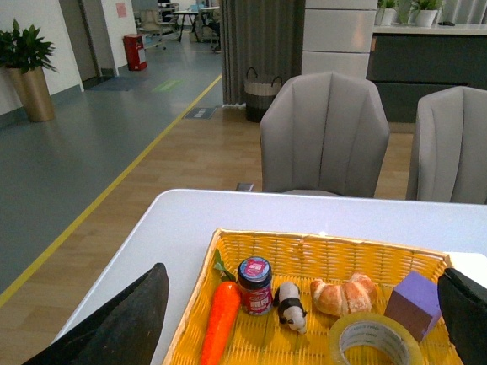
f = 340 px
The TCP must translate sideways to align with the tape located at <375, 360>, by 13.0 centimeters to the right.
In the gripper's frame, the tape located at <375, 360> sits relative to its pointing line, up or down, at 32.2 centimeters down.
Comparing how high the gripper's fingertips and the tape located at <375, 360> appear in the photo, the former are higher.
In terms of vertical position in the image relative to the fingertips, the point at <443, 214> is further up.
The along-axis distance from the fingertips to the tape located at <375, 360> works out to 20.0 centimeters.
